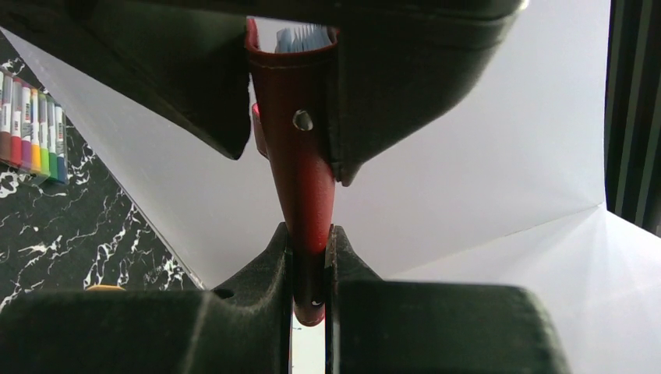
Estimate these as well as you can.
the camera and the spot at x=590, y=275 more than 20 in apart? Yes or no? Yes.
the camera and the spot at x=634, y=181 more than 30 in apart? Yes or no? Yes.
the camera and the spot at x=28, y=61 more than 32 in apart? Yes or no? No.
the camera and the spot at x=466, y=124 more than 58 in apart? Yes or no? No.
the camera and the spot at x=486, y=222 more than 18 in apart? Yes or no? Yes.
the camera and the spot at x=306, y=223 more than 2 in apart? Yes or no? Yes.
